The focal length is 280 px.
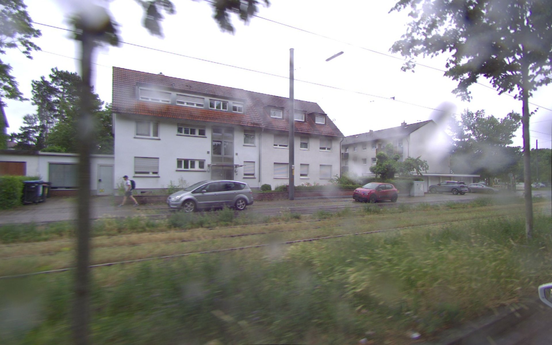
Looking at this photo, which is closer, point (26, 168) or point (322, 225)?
point (322, 225)

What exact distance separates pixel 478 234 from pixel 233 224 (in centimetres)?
690

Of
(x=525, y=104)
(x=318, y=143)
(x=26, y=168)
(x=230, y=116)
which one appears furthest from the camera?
(x=318, y=143)

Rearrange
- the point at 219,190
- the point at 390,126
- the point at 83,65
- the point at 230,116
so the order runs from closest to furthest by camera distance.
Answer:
the point at 83,65, the point at 219,190, the point at 230,116, the point at 390,126

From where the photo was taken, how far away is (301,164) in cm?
2943

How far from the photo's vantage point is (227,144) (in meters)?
26.6

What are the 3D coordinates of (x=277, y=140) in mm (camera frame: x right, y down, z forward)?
(-54, -3218, 28004)

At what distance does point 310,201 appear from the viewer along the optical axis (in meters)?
19.9

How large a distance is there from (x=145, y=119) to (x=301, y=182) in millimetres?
13866

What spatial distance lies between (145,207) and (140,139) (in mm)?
8553

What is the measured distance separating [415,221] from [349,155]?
4956 centimetres

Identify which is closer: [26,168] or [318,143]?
[26,168]

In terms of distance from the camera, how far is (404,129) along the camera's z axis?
4795 cm

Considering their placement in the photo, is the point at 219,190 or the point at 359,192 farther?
the point at 359,192

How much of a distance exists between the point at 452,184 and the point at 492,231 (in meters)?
33.8

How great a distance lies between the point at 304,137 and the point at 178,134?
12.7 m

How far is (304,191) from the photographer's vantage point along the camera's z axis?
2321 cm

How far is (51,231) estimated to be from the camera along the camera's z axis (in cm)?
793

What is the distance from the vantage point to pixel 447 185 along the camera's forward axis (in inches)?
1384

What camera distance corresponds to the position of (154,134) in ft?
83.6

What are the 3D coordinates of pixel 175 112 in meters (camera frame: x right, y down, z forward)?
(-8.26, -4.78, 22.69)

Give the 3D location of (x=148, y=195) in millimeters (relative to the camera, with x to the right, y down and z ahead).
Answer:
(-7911, 1240, 17329)

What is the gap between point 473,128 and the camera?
4842 cm
